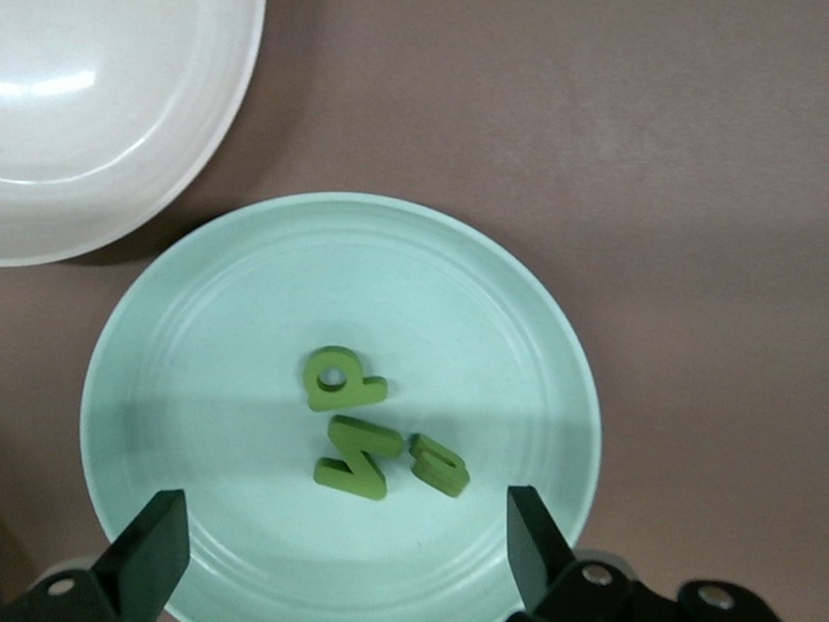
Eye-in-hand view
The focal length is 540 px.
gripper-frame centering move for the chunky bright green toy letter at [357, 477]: Right: 1 millimetre, down: 22 millimetres
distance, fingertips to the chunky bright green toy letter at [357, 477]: 63 millimetres
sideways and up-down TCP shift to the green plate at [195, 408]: Left: 67 millimetres, up: 6 millimetres
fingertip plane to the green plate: 64 millimetres
